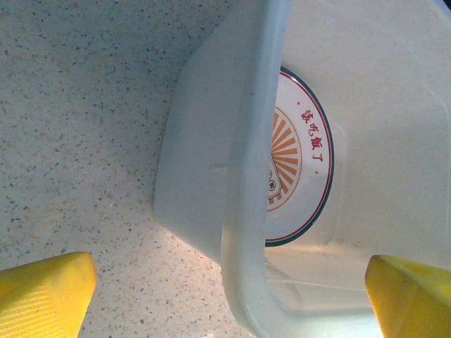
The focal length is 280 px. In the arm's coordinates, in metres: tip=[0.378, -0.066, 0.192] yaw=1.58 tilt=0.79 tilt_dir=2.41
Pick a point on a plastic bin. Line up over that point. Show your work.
Plastic bin: pixel (373, 59)
Spot straight below the gripper: (224, 267)
Offset right in the image ~ 0.206 m
Offset up in the image ~ 0.154 m
Image right, in the arm's axes = (cos(yaw), sin(yaw)) = (cos(1.58), sin(1.58)) = (-0.009, 1.000)
Image up, in the arm's axes = (-sin(yaw), cos(yaw)) = (-1.000, -0.009)
Move = offset right * image right + offset up * image up = 0.206 * (-0.009, 1.000) + 0.154 * (-1.000, -0.009) = (-0.156, 0.205) m
Goal = tip + move = (0.378, -0.066) + (-0.156, 0.205) = (0.222, 0.139) m
Distance to move = sqrt((-0.156)**2 + 0.205**2) = 0.258 m
Lined up to begin with (within 0.02 m)? 0.258 >= 0.02, so no
